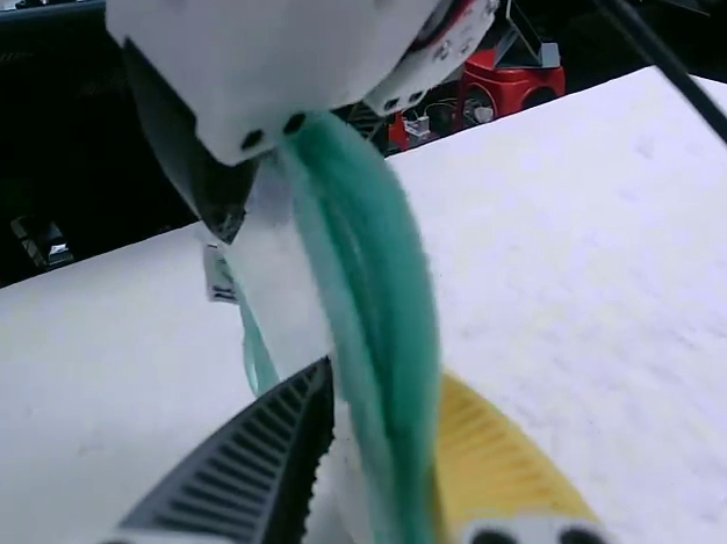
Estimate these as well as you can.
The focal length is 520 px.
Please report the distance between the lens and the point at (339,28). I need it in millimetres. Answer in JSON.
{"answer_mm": 109}
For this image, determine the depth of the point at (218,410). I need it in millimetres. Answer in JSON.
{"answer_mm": 350}
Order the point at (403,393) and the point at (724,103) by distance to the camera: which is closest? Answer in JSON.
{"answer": "point at (403,393)"}
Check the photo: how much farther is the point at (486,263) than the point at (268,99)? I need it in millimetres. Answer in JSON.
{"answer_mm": 318}
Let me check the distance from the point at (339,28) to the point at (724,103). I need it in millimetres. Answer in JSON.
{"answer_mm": 680}
